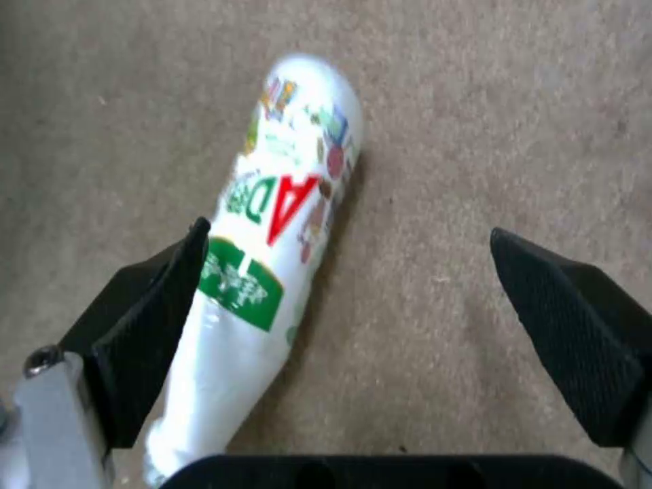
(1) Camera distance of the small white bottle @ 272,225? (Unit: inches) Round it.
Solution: 5 in
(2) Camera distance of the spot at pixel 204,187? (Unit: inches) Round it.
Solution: 7 in
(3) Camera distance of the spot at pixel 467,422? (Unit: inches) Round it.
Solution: 6 in
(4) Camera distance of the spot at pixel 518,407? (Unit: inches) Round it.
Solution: 6 in
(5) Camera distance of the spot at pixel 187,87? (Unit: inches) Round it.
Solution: 8 in
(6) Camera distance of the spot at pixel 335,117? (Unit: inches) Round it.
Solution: 6 in
